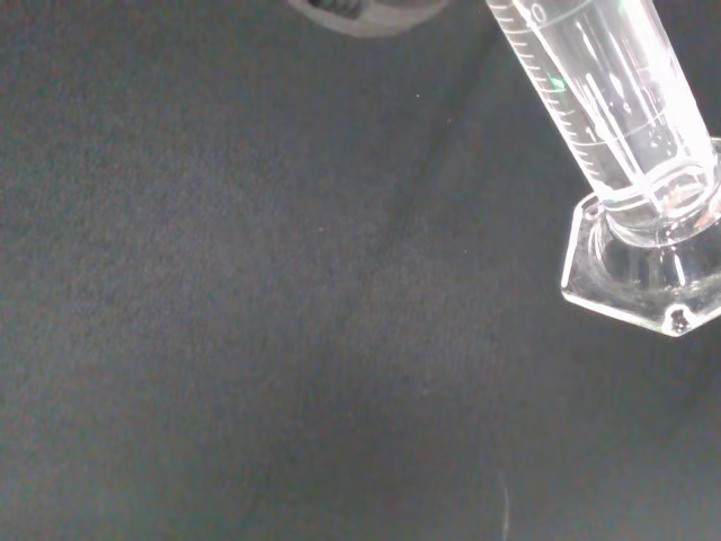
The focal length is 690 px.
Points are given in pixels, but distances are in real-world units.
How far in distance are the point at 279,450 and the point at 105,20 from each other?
20.4 cm

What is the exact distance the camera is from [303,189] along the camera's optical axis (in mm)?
288

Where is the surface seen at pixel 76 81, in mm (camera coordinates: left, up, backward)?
(103, 68, -249)

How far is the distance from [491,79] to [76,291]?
0.192 meters

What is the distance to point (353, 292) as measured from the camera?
314 millimetres

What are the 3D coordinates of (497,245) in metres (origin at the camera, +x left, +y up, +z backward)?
(-0.063, 0.013, -0.326)

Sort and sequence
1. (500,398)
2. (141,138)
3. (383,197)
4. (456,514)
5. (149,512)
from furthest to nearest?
(456,514) > (500,398) > (149,512) > (383,197) > (141,138)

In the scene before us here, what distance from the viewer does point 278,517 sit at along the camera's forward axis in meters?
0.351

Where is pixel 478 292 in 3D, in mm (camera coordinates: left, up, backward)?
(-56, -10, -333)

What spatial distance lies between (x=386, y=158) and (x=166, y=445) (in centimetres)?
16.4

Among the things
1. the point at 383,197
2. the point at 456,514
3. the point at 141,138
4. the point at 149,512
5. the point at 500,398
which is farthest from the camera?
the point at 456,514

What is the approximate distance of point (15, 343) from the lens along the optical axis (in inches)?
10.98

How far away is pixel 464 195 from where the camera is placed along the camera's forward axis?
12.24 inches

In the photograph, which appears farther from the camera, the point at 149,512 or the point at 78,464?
the point at 149,512

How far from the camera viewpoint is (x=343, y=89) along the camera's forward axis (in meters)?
0.277

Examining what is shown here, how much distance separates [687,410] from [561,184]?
0.178 metres

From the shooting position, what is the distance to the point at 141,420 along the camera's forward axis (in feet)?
1.011

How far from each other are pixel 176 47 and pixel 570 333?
0.235m

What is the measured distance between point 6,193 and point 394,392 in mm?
193

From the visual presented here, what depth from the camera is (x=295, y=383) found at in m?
0.324

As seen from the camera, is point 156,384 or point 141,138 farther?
point 156,384

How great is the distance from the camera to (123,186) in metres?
0.267

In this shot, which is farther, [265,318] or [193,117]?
[265,318]
